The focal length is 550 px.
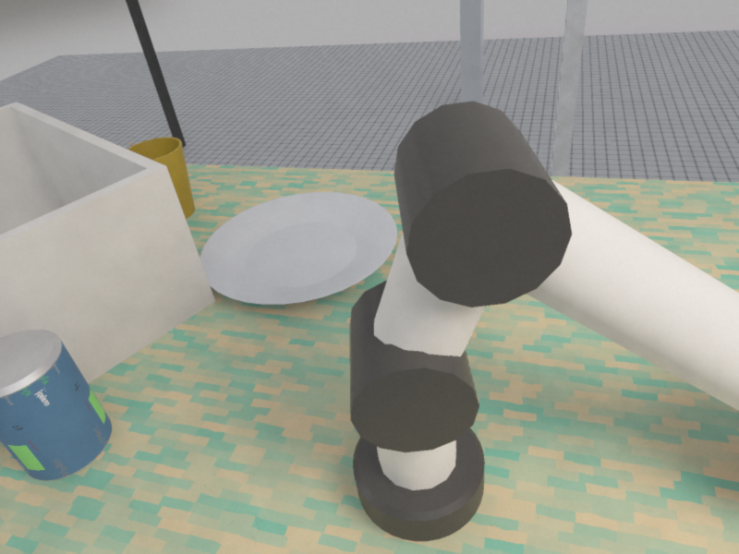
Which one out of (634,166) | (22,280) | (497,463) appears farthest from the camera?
(634,166)

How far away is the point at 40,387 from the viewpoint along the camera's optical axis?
411 millimetres

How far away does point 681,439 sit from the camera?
1.404ft

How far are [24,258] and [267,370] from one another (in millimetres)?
231

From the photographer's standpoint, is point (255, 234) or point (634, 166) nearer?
point (255, 234)

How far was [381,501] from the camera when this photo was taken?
1.235ft

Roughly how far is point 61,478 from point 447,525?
12.57 inches

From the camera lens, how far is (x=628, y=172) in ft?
8.383

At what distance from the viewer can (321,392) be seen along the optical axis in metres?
0.506

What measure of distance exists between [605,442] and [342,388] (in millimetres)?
225

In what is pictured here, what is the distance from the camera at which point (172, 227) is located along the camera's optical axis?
0.560 metres

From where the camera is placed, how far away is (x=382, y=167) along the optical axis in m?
2.876

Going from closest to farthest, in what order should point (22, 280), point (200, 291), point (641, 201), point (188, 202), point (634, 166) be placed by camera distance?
point (22, 280), point (200, 291), point (641, 201), point (188, 202), point (634, 166)

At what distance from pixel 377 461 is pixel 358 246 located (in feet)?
1.077

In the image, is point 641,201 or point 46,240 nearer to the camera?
point 46,240

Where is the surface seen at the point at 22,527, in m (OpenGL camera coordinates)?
(-0.270, -0.195, -0.430)

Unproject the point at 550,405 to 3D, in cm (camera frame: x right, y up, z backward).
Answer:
(15.3, -10.9, -46.6)

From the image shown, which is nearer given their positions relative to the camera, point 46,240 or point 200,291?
point 46,240

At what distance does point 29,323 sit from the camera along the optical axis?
1.598 feet

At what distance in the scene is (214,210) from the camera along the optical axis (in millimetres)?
810

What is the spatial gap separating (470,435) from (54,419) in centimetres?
32.0

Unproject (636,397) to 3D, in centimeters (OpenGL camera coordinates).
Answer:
(22.4, -10.1, -46.3)

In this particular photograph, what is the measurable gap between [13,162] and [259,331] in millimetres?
484
